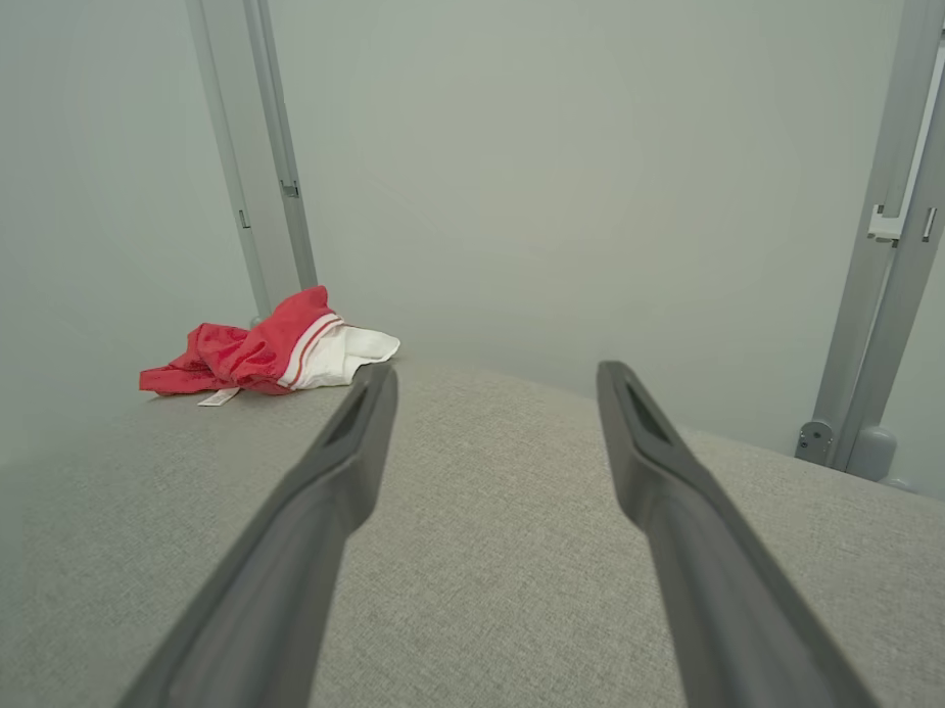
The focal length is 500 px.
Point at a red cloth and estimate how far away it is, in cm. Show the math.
Pixel: (250, 359)
Edge pixels: (148, 390), (319, 333)
Span in pixels = √((319 - 148)² + (390 - 333)²) = 180 px
Actual span ≈ 17.0 cm
Depth = focal length · actual span / span in pixels = 500 · 17.0 / 180 = 47.2 cm
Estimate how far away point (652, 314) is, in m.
0.641
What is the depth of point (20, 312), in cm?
67.0
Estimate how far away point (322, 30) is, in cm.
80.9
